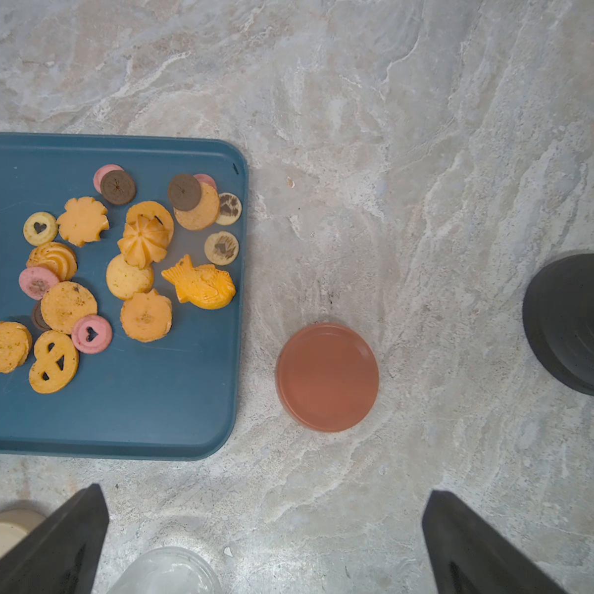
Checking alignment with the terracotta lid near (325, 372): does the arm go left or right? Right!
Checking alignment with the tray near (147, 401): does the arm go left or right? Left!
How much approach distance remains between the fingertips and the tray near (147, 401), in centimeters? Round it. 16 cm forward.
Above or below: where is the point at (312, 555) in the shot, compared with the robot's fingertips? The point at (312, 555) appears below the robot's fingertips in the shot.
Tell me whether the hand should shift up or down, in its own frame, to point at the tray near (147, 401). In the gripper's own frame, pointing straight at the tray near (147, 401) requires the gripper to move down.
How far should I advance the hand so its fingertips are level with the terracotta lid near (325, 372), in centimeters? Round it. Around 16 cm to go.
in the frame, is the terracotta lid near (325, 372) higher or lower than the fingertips The terracotta lid near (325, 372) is higher in the frame.
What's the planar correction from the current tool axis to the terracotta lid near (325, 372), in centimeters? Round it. The gripper should go 5 cm right and 7 cm down.
